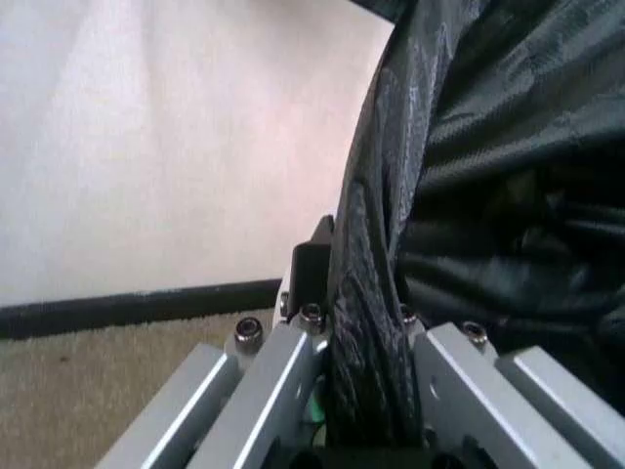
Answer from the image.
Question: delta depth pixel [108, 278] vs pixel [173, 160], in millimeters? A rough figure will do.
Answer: 66 mm.

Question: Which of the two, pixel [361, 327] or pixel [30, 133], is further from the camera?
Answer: Pixel [30, 133].

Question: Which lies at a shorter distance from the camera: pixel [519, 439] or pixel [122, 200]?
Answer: Pixel [519, 439].

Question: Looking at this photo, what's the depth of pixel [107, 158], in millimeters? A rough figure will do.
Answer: 335 mm.

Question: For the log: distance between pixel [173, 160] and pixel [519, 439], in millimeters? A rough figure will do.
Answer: 373 mm.

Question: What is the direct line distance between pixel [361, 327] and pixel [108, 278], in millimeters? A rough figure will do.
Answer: 443 mm.

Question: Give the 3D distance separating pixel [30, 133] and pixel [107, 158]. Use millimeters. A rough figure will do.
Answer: 63 mm.

